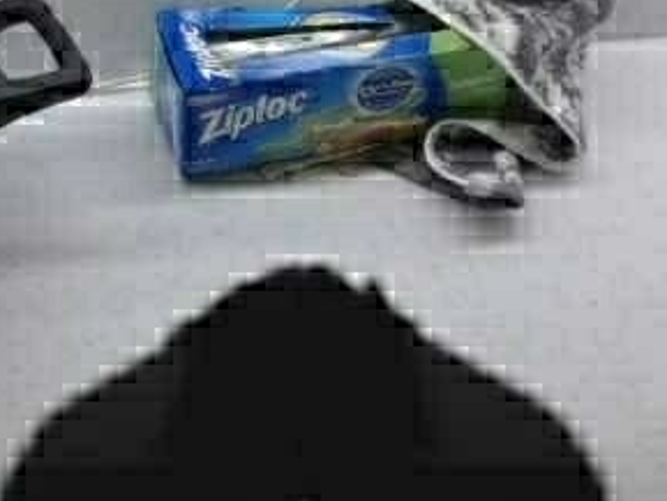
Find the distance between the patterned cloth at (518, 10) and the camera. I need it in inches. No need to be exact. 32 inches.
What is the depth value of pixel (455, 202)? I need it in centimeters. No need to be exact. 81 centimeters.
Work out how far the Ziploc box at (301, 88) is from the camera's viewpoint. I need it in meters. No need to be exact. 0.77 meters.
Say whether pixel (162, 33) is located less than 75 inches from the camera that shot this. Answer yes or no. Yes.
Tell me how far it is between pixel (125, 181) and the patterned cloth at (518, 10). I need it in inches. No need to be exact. 9 inches.
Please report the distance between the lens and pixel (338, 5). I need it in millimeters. 803 millimeters.
